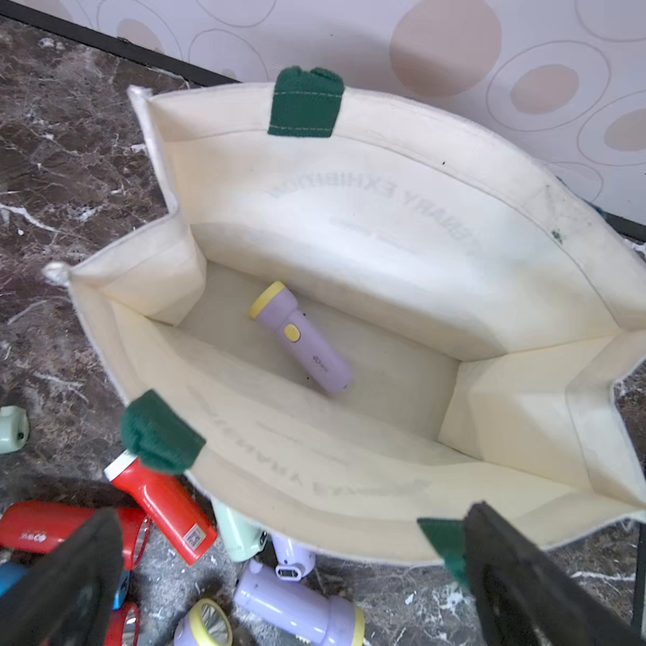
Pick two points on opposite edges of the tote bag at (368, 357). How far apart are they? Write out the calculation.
Real size ≈ 22.7 cm
Edge pixels: (304, 545), (452, 114)
Size in the image = √((452 − 304)² + (545 − 114)²) = 456 px
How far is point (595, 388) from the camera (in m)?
0.185
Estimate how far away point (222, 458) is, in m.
0.182
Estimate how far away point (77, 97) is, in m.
0.407
